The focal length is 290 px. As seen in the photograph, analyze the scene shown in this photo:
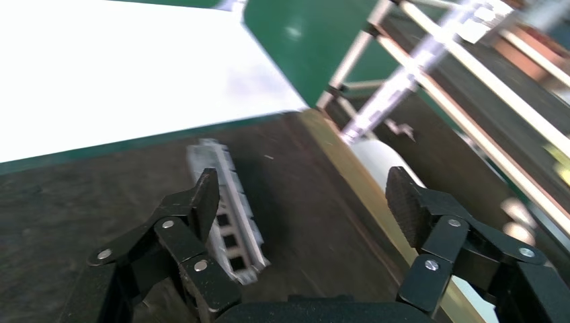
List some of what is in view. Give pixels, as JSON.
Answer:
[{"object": "metal bar", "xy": [225, 206]}]

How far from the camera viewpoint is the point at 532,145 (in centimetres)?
75.5

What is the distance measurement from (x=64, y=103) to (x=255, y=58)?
1.232ft

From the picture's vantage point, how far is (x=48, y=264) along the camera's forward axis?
0.189 meters

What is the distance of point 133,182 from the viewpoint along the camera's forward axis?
0.800 feet

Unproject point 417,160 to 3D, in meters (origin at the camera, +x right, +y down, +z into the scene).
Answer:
(0.548, -0.019, 1.217)

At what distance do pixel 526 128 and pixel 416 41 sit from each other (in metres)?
0.426

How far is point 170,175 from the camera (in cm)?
26.4

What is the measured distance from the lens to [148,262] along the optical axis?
10.1cm

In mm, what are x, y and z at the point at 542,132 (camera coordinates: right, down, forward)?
(622, -78, 701)

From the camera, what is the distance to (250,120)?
355 millimetres

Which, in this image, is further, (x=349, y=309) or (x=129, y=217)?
(x=129, y=217)

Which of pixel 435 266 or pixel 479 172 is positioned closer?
pixel 435 266

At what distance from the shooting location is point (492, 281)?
0.327 ft

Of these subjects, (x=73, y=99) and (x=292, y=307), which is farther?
(x=73, y=99)

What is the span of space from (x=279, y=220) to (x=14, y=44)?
0.376 meters

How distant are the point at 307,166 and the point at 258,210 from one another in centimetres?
9.1

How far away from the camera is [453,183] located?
4.072 ft
